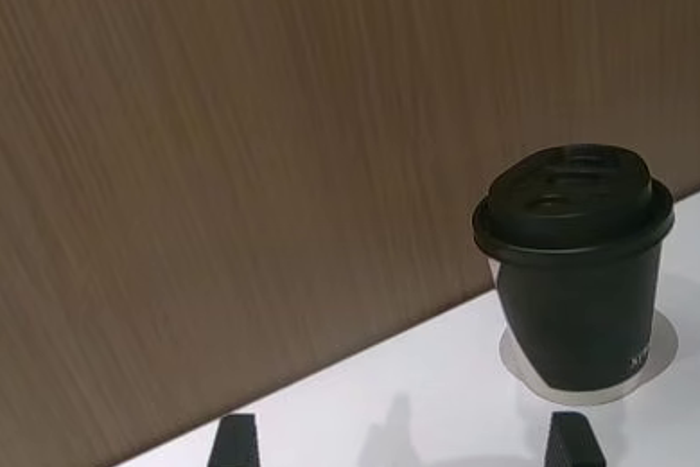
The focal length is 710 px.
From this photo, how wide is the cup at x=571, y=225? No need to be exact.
approx. 78mm
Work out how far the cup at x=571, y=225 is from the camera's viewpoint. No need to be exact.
approx. 291mm
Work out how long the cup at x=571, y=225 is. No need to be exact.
approx. 115mm
